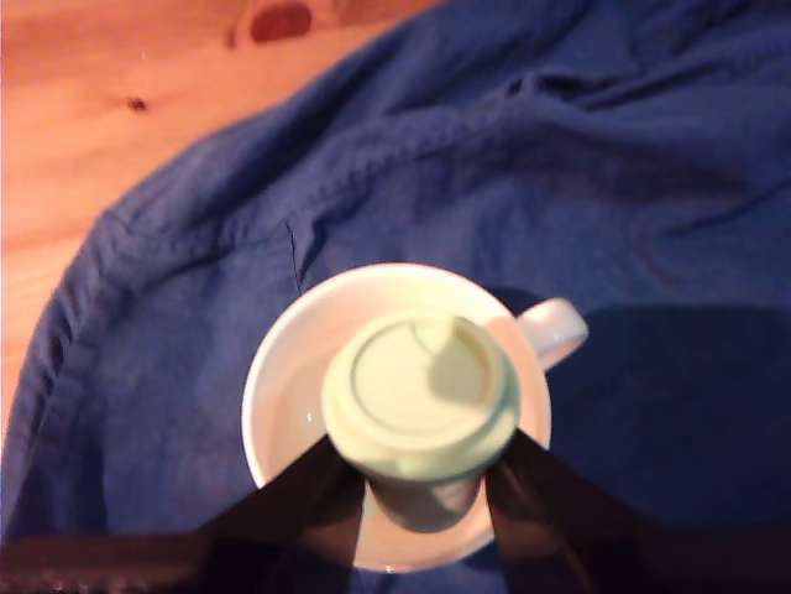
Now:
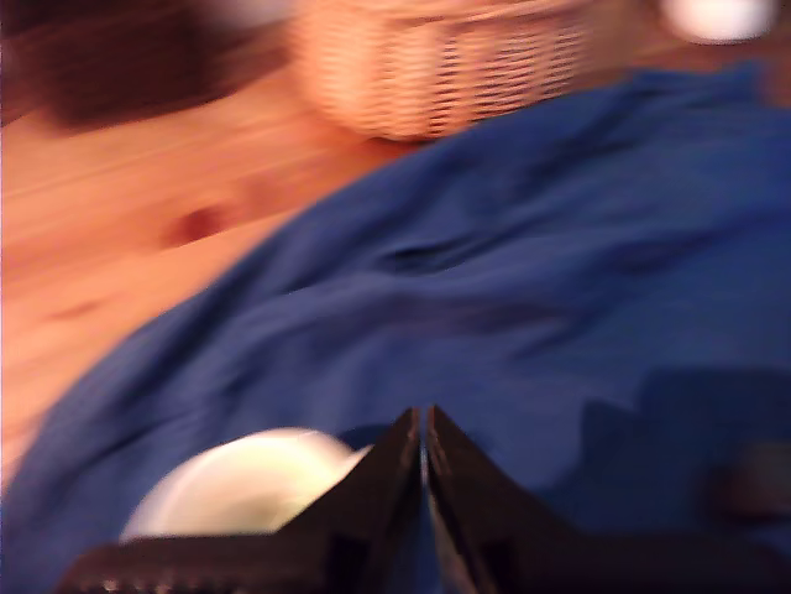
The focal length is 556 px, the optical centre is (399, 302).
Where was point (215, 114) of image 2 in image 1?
out of view
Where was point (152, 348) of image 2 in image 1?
[244, 152]
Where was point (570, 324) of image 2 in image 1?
[742, 203]
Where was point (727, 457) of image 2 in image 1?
out of view
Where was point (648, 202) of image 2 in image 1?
out of view
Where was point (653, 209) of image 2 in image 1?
out of view
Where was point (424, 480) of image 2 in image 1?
on the gripper
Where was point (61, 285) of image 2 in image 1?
[127, 67]
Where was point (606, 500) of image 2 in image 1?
[756, 410]
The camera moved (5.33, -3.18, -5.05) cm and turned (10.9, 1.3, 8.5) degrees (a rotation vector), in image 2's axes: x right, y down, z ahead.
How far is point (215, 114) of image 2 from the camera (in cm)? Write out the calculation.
Match in image 1: out of view, so can't triangulate
Depth by eye ≈ 45.6 cm
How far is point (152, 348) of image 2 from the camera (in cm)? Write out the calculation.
Match in image 1: (244, 152)
Lens distortion: small
Without the rotation = (244, 152) rotated by (-10.9, -1.3, -8.5) degrees = (223, 285)
Parallax in x = 223 − 152 = 71 px
Pixels from centre = 223 − 399 = -176 px
Depth = (focal length × move right − pixels from centre × move ahead) / parallax = (556 × 5.33 − (-176) × (-5.05)) / 71 = (2963.48 − 888.8) / 71 = 2074.68 / 71 = 29.2 cm
